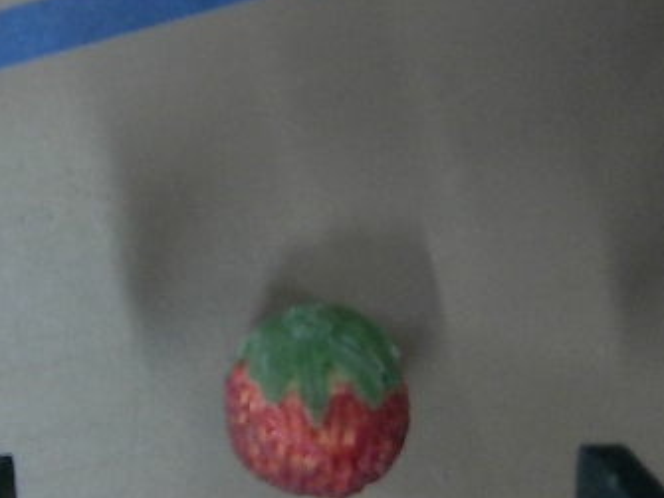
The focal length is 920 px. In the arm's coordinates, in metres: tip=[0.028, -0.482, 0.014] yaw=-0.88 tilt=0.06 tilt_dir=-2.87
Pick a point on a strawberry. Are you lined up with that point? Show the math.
Strawberry: at (318, 393)
Where the gripper would land: (290, 471)
Error right in the image ≈ 0.005 m
Error up in the image ≈ 0.018 m
Image right, in the arm's axes = (cos(yaw), sin(yaw)) = (cos(-0.88), sin(-0.88)) = (0.637, -0.771)
Image up, in the arm's axes = (-sin(yaw), cos(yaw)) = (0.771, 0.637)
Move = error right * image right + error up * image up = 0.005 * (0.637, -0.771) + 0.018 * (0.771, 0.637) = (0.017, 0.008) m
New position = tip + move = (0.028, -0.482) + (0.017, 0.008) = (0.045, -0.474) m
Distance to move = sqrt(0.017^2 + 0.008^2) = 0.019 m
Lined up (within 0.02 m)? 0.019 < 0.02, so yes
